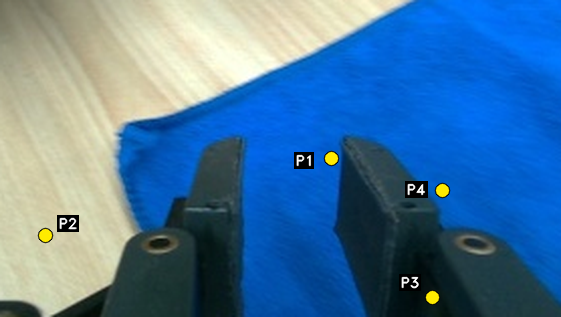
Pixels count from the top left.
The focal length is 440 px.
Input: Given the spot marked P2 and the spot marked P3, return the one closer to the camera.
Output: the spot marked P3
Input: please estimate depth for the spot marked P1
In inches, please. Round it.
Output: about 6 inches
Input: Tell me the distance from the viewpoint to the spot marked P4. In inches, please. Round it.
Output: about 6 inches
